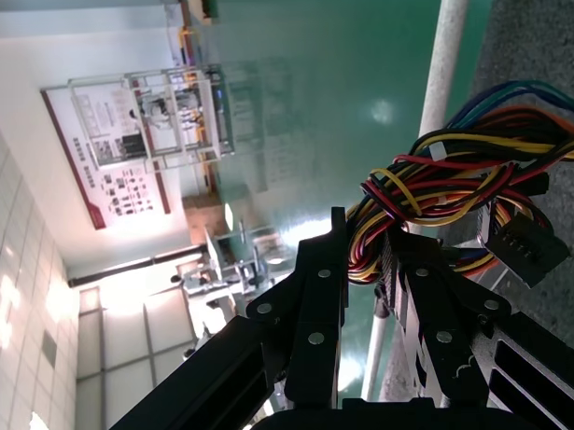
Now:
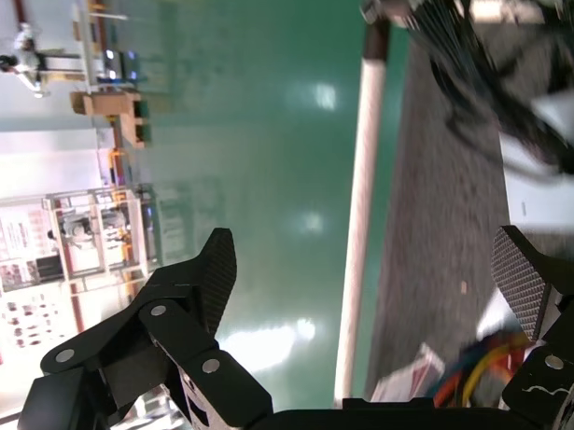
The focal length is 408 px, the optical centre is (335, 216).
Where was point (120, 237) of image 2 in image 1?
[194, 119]
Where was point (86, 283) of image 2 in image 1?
[166, 161]
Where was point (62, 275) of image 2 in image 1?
[145, 152]
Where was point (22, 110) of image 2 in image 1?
out of view
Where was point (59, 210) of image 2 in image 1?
[137, 89]
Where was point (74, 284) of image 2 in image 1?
[156, 161]
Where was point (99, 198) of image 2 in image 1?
[172, 78]
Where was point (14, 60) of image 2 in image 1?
out of view
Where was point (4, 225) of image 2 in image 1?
[92, 104]
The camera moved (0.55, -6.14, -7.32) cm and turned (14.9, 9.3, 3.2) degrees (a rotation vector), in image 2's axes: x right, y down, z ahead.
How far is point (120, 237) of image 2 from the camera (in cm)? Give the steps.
In image 1: (194, 119)
Lens distortion: small
Corrected for the turn = (194, 119) rotated by (-14.9, -9.3, -3.2) degrees = (117, 234)
Disparity in x = 117 - 120 = -3 px, too small to triangulate
Depth: about 651.1 cm
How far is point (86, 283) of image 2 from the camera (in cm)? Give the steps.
In image 1: (166, 161)
Lens distortion: small
Corrected for the turn = (166, 161) rotated by (-14.9, -9.3, -3.2) degrees = (81, 280)
Disparity in x = 81 - 86 = -5 px, too small to triangulate
Depth: about 651.8 cm
